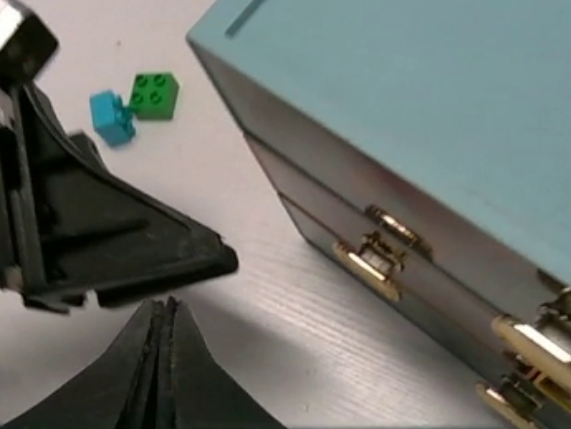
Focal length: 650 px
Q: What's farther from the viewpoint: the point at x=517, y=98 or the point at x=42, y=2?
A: It's the point at x=42, y=2.
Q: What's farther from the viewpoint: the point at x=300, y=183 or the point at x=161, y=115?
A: It's the point at x=161, y=115.
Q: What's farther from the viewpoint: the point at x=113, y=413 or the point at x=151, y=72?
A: It's the point at x=151, y=72.
